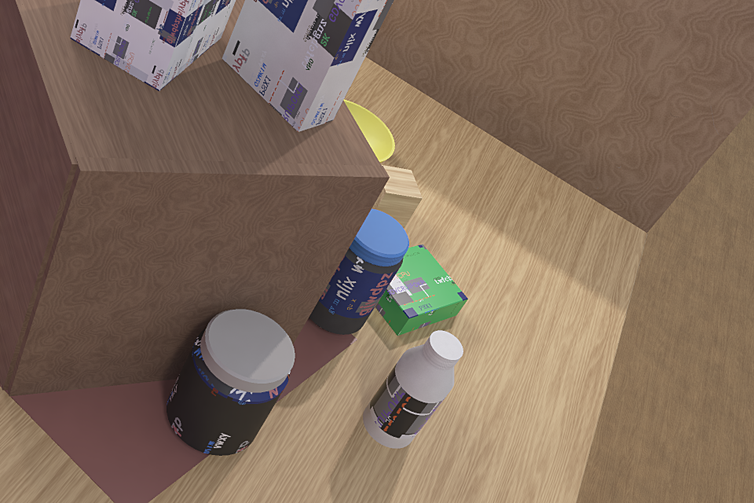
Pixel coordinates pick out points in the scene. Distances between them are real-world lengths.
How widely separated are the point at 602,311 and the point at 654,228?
2.104 meters

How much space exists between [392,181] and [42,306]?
46.2 cm

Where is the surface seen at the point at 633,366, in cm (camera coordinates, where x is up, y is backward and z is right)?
(-29.6, -260.2, 65.9)

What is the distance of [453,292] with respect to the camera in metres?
1.000

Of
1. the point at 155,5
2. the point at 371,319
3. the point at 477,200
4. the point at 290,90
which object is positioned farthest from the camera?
the point at 477,200

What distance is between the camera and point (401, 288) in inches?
38.22

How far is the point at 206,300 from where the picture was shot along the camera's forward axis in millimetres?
753

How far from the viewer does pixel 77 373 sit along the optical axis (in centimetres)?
75.5

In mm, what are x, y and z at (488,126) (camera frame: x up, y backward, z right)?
(168, -1357, 150)

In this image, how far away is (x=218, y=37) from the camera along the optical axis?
75.7 cm

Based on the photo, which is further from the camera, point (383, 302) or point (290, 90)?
point (383, 302)

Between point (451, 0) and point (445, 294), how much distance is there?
46.4cm

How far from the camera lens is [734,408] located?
8.734ft

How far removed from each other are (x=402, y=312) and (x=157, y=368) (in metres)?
0.253

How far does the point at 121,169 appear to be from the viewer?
61.7 centimetres

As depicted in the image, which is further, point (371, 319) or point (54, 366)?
point (371, 319)

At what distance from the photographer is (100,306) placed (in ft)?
2.318

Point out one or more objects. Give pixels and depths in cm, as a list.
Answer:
- bottle (413, 391): 81.6 cm
